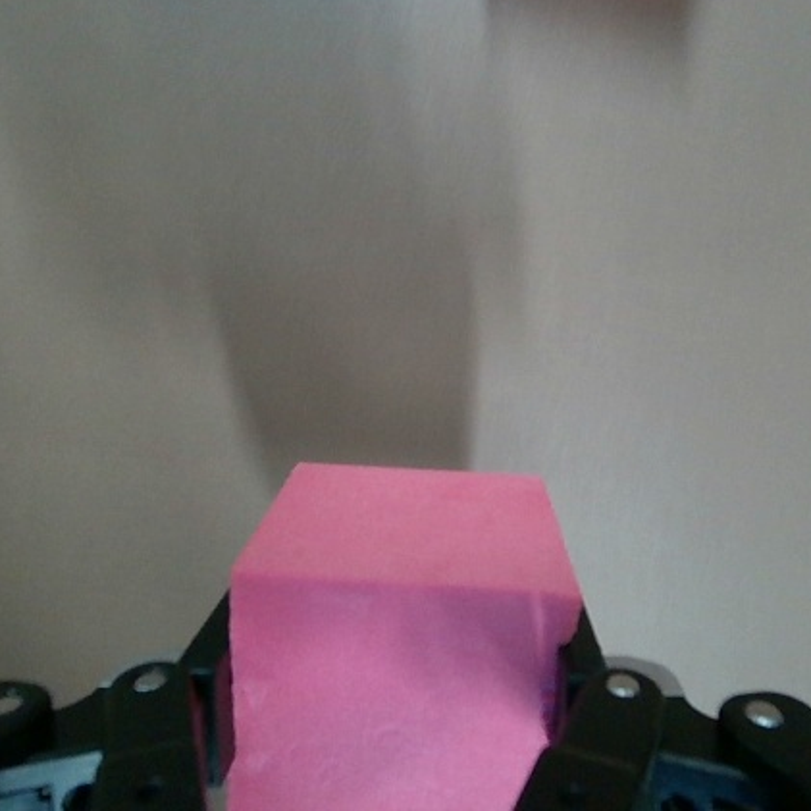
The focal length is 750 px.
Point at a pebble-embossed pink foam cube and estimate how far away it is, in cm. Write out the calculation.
Position in the image: (405, 600)
Edges: (231, 637), (566, 640)
Apparent size = √((566 - 231)² + (640 - 637)²) = 335 px
Physical size ≈ 5.7 cm
Depth = focal length · physical size / apparent size = 750 · 5.7 / 335 = 12.8 cm
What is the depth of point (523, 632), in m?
0.126
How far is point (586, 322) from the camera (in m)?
0.234
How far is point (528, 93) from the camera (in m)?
0.220
